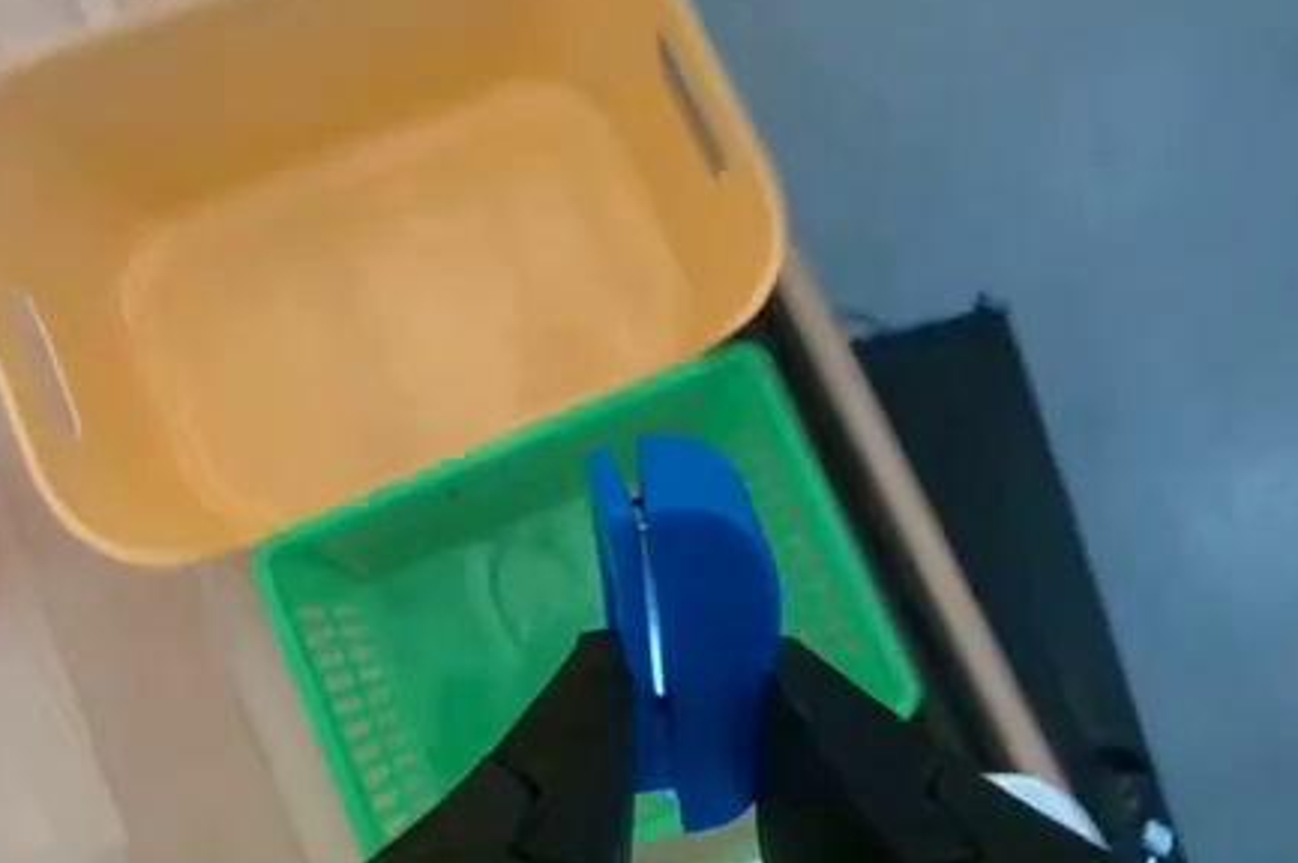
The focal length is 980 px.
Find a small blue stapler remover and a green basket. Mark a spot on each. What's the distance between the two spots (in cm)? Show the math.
Small blue stapler remover: at (684, 621), depth ≈ 9.2 cm
Green basket: at (523, 639), depth ≈ 31.0 cm
Gap in the image plane ≈ 4.5 cm
Depth gap = 31.0 - 9.2 = 21.8 cm
Total distance = sqrt(gap in the image plane^2 + depth gap^2) = sqrt(4.5^2 + 21.8^2) = 22.3 cm
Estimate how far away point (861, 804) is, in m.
0.068
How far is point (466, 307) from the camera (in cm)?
32.8
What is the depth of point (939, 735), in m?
0.298
